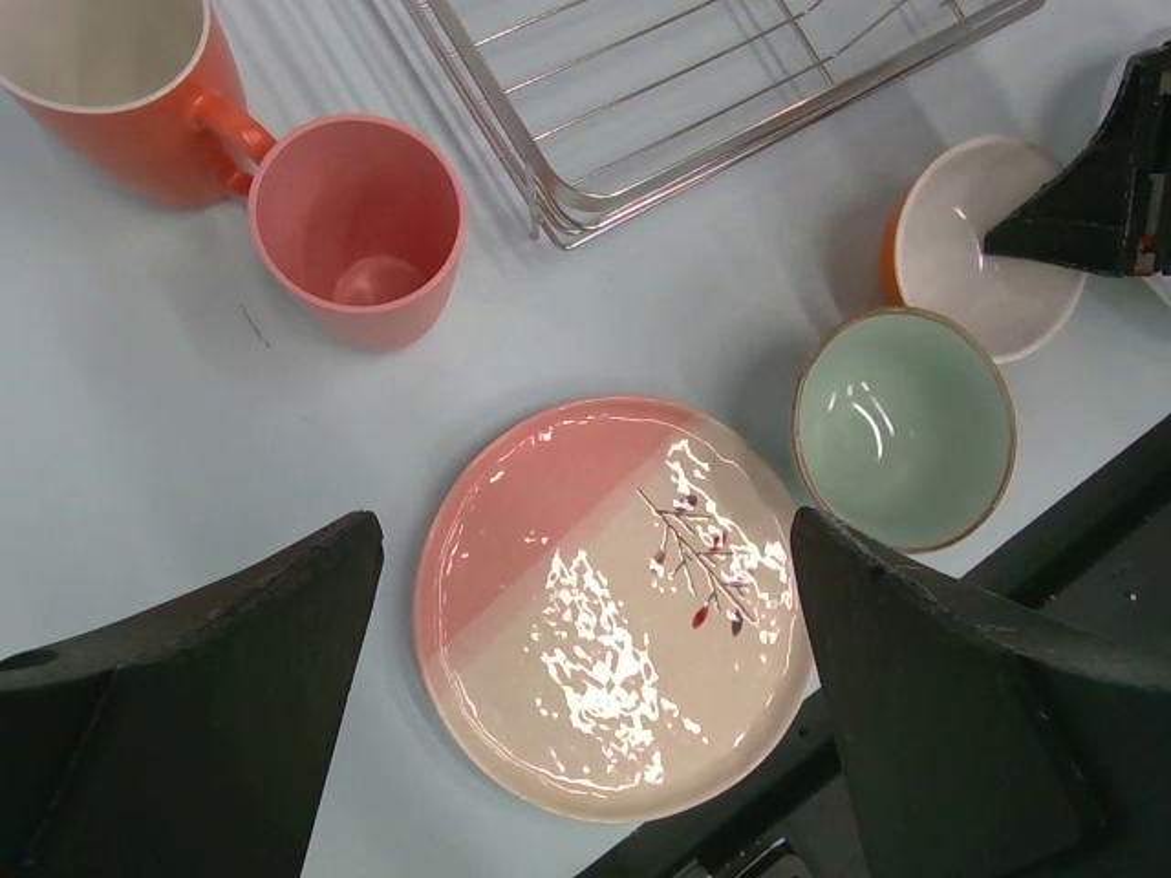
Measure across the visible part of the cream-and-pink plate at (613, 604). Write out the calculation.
Real size ≈ 20.7 cm
Edge pixels: (582, 402), (636, 821)
Size in pixels = sqrt((636 - 582)^2 + (821 - 402)^2) = 422 px
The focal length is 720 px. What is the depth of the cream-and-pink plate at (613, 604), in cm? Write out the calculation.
Depth = focal length * real size / size in pixels = 720 * 20.7 / 422 = 35.3 cm
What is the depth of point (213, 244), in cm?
35.0
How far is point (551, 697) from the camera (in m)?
0.346
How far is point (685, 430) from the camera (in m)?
0.376
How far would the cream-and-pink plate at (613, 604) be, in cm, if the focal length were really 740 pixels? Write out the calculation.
Depth = focal length * real size / size in pixels = 740 * 20.7 / 422 = 36.3 cm
